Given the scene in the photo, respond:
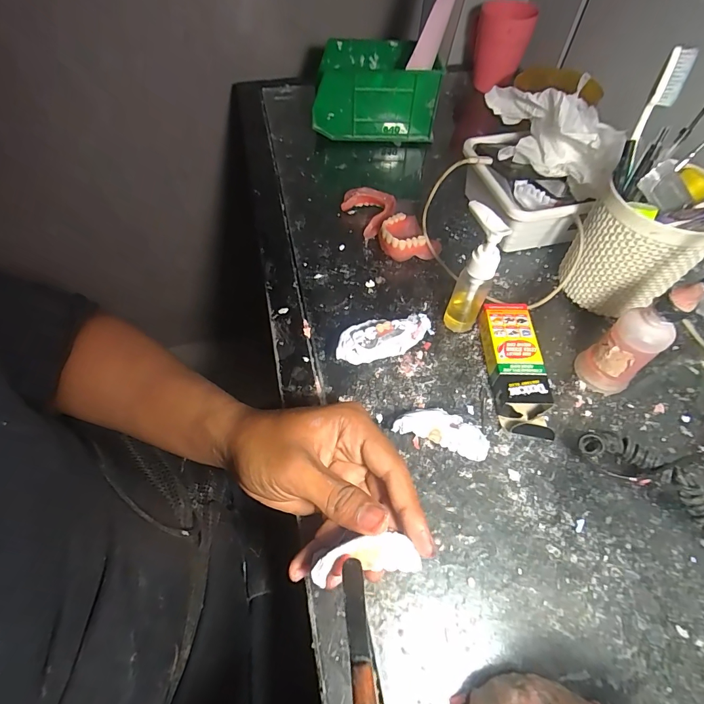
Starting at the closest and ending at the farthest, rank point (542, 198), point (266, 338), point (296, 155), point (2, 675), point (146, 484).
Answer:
point (2, 675), point (146, 484), point (542, 198), point (296, 155), point (266, 338)

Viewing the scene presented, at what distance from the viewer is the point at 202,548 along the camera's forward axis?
0.331 metres

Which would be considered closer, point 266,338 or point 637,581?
point 637,581

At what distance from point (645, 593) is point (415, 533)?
173 mm

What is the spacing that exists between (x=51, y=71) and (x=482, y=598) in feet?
2.893

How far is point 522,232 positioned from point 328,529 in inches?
13.48

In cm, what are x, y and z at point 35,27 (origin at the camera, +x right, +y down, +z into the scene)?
(-46.2, -47.3, 56.1)

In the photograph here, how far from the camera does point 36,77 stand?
596 mm

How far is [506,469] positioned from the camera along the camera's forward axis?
0.300m

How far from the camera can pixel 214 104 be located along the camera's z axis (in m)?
0.694

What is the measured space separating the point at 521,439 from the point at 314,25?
679 mm

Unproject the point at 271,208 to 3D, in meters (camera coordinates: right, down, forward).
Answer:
(-0.098, -0.174, 0.468)

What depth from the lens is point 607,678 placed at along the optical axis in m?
0.233

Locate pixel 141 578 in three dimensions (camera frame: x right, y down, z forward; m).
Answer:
(-0.145, 0.156, 0.263)

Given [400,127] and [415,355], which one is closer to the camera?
[415,355]

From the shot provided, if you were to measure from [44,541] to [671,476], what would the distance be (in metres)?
0.418

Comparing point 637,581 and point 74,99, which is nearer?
point 637,581

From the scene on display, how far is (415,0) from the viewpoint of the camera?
2.238ft

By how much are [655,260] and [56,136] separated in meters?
0.878

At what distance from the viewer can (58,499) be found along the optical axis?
0.240 m

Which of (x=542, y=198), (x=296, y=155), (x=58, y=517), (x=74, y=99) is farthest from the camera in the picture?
(x=74, y=99)

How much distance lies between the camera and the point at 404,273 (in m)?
0.413

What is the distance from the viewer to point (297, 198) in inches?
18.62
